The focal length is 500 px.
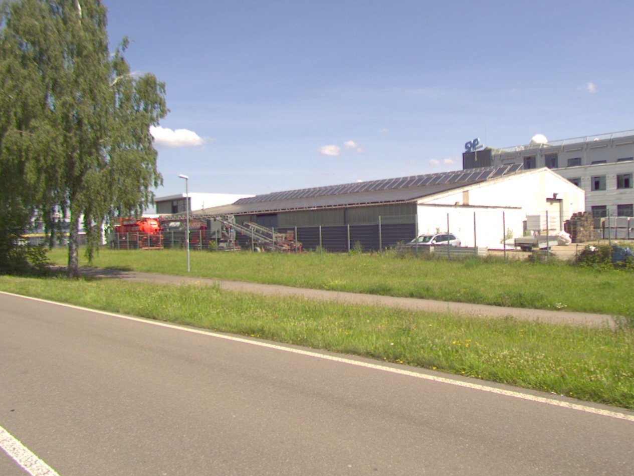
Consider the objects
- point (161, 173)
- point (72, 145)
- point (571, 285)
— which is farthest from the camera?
point (161, 173)

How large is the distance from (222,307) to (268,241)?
27780mm

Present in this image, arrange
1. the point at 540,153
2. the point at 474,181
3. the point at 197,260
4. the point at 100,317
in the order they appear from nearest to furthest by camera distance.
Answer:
the point at 100,317
the point at 197,260
the point at 474,181
the point at 540,153

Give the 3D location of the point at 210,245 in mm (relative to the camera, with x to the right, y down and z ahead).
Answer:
(-8569, 572, 41780)

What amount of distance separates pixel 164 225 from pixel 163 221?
0.45m

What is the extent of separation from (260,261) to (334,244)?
845 centimetres

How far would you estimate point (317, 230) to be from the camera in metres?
39.3

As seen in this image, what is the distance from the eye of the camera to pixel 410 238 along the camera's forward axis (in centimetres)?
2614

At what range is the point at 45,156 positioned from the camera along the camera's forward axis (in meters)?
21.2

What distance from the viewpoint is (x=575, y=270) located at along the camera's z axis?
19.4 meters

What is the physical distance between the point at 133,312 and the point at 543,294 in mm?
11343

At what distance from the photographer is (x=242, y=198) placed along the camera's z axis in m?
73.0

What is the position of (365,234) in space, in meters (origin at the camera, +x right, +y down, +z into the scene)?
(3.49, -0.23, 35.27)

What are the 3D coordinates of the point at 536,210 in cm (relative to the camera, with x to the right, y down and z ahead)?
(1984, -240, 4364)

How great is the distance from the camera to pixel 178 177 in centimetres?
2692

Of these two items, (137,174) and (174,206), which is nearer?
(137,174)

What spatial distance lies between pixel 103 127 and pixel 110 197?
3497 millimetres

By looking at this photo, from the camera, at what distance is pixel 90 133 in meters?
21.6

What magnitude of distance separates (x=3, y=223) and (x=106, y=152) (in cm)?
777

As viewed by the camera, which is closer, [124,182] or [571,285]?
[571,285]

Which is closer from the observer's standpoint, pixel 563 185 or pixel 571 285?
pixel 571 285

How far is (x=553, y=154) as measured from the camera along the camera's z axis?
64841 mm

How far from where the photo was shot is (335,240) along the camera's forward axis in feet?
100
